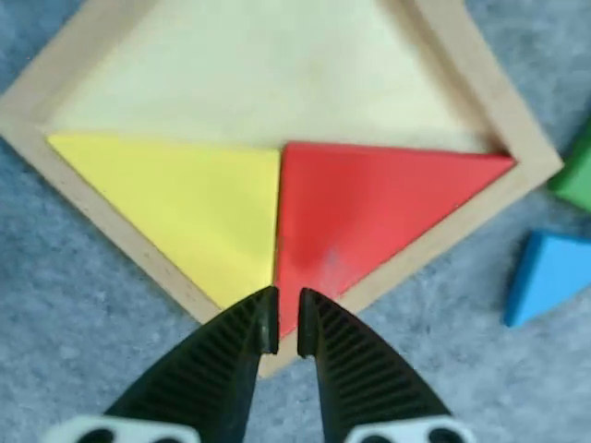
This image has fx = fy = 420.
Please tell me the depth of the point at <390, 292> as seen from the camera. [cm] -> Depth: 14.6 cm.
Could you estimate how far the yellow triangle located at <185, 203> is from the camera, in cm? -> Its depth is about 12.6 cm.
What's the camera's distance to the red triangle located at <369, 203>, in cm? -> 12.6 cm.
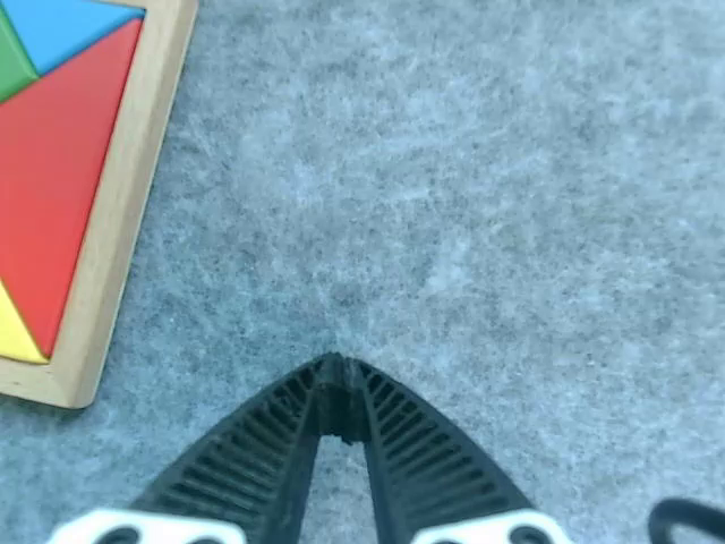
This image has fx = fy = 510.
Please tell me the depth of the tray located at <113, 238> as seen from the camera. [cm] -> Depth: 13.5 cm.
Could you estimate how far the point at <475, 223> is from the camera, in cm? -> Its depth is about 13.7 cm.
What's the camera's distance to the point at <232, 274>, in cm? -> 13.9 cm.
